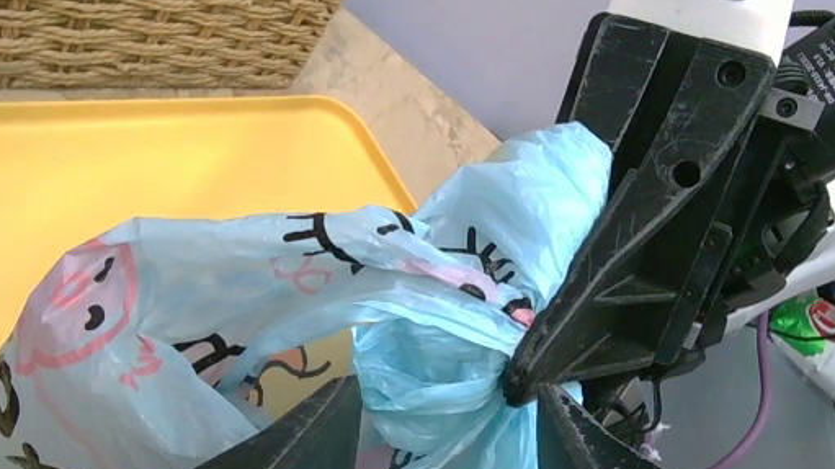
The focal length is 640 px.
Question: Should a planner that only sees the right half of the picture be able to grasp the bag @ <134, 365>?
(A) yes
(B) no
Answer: (B) no

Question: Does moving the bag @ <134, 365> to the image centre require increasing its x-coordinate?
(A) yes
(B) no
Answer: (A) yes

